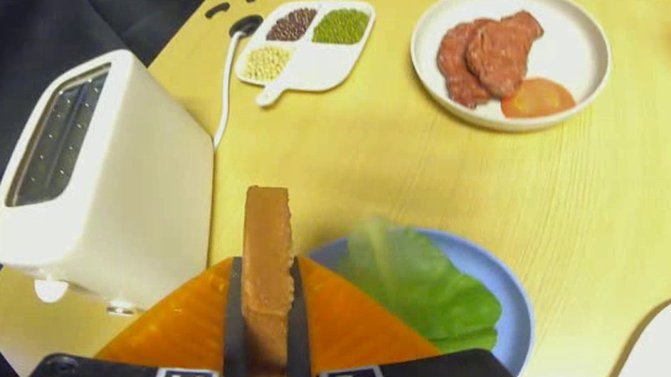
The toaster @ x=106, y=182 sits 10 inches from the camera.
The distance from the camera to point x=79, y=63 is 32 inches.
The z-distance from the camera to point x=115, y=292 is 10 inches.
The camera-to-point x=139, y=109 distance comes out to 12 inches.
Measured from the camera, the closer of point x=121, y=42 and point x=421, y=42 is point x=421, y=42.
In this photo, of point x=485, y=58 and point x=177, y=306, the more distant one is point x=485, y=58.
